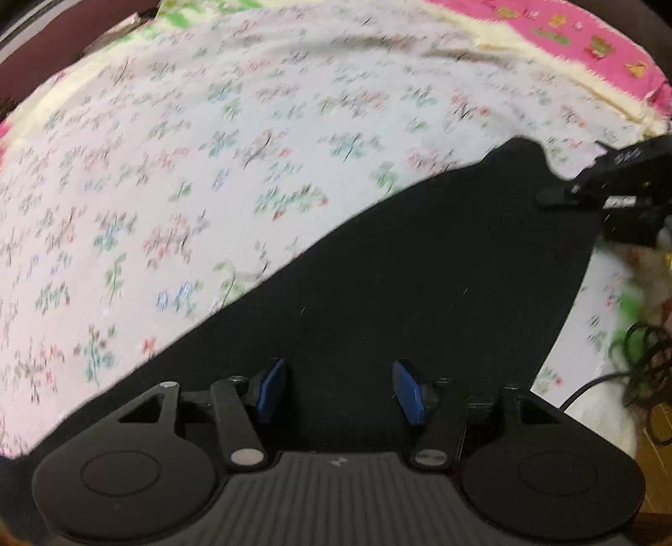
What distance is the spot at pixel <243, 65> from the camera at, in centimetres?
32.1 cm
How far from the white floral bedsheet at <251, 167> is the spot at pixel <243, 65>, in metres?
0.232 m
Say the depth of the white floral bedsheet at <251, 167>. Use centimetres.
22.1 cm
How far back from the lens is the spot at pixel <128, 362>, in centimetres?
15.6 cm
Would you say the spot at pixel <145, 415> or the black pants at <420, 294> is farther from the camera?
the black pants at <420, 294>
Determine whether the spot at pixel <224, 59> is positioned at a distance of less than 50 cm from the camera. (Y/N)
Y
